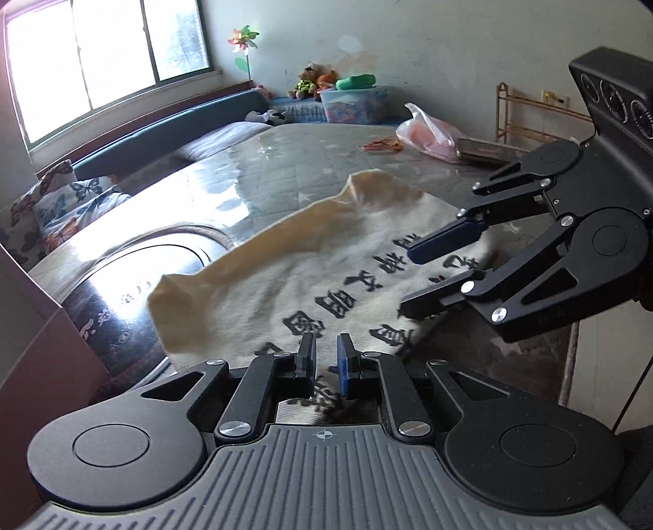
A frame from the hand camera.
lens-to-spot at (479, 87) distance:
1.482 m.
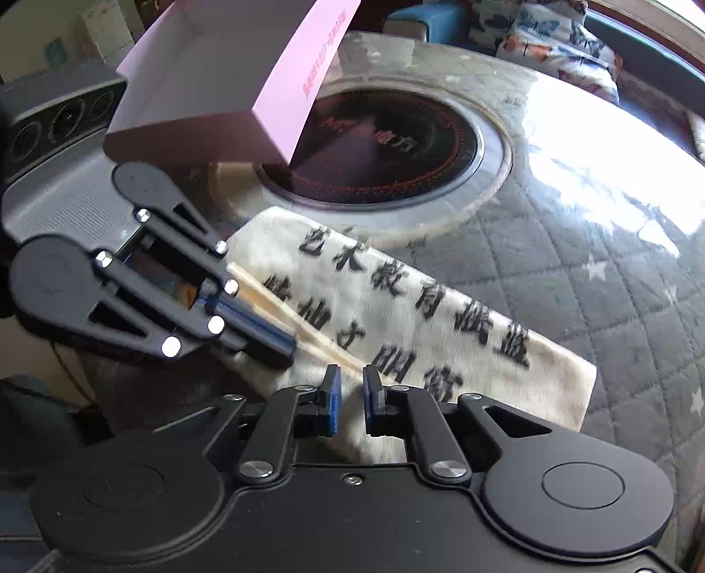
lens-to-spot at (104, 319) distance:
0.113 m.
